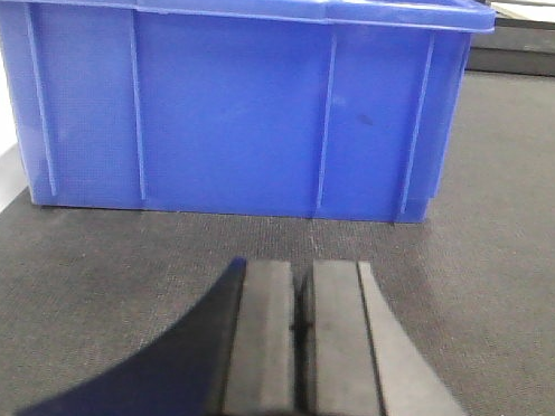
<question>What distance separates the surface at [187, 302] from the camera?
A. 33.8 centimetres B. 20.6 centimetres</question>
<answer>A. 33.8 centimetres</answer>
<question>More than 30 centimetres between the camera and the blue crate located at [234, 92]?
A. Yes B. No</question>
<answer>A. Yes</answer>
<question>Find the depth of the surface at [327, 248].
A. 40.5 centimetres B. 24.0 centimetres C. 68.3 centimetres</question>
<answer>A. 40.5 centimetres</answer>
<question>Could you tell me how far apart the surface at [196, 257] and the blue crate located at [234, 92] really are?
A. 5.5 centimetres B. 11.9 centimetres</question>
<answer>B. 11.9 centimetres</answer>
